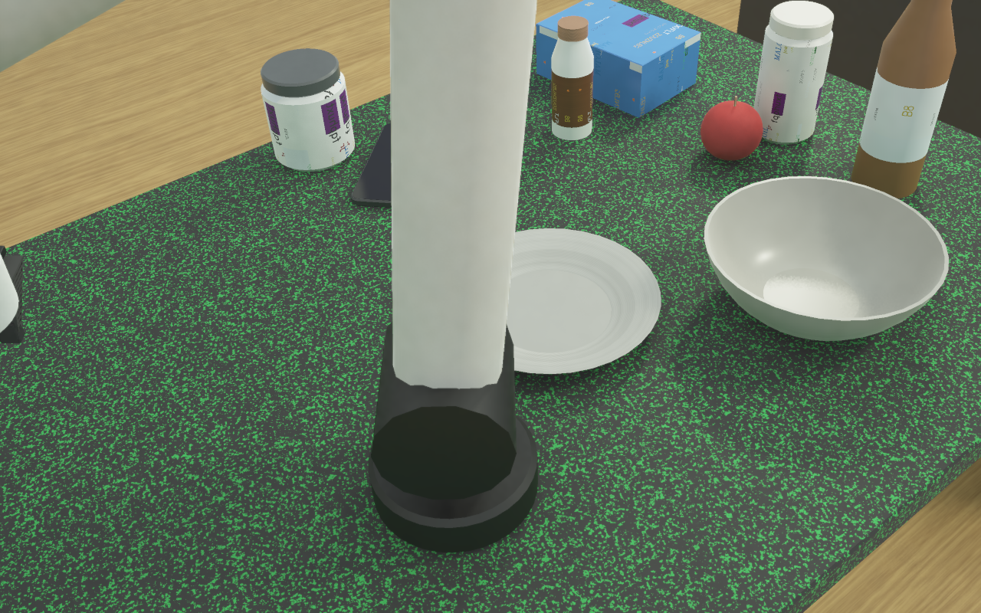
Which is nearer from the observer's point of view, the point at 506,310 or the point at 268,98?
the point at 506,310

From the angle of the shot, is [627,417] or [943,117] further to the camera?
[943,117]

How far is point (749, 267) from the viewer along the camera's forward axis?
83.2 centimetres

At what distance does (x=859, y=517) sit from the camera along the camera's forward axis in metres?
0.65

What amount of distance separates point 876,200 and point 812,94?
6.94 inches

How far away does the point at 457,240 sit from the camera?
0.50m

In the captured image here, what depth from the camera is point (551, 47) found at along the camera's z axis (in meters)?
1.09

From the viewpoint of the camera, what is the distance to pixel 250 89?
2.41 metres

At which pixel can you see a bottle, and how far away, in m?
(572, 80), 0.971 m

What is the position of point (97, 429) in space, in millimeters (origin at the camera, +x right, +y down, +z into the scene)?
(-298, 93, 740)

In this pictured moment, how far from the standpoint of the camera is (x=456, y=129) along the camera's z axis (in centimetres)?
45.6

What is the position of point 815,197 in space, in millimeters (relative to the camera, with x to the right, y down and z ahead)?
(281, -94, 843)

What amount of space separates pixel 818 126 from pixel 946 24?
0.691ft

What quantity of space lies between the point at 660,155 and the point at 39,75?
207.2 centimetres

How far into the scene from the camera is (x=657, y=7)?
4.083ft

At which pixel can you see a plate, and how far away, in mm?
(576, 300), 820 mm

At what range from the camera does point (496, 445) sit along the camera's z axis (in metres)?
0.58

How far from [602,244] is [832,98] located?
0.38m
